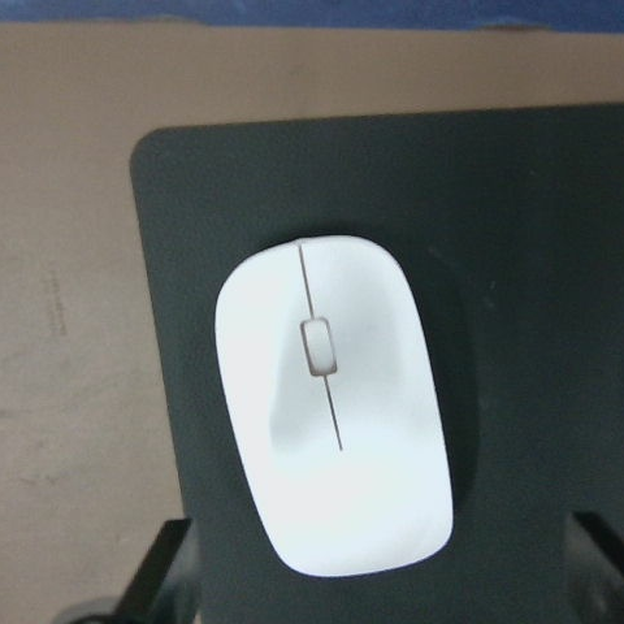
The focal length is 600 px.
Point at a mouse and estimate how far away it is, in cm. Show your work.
Location: (325, 367)
Opposite edges: (231, 427), (433, 386)
Apparent size = √((433 - 231)² + (427 - 386)²) = 206 px
Actual size ≈ 5.7 cm
Depth = focal length · actual size / apparent size = 600 · 5.7 / 206 = 16.6 cm
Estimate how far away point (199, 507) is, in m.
0.203
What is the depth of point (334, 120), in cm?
16.4
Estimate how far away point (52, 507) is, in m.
0.204
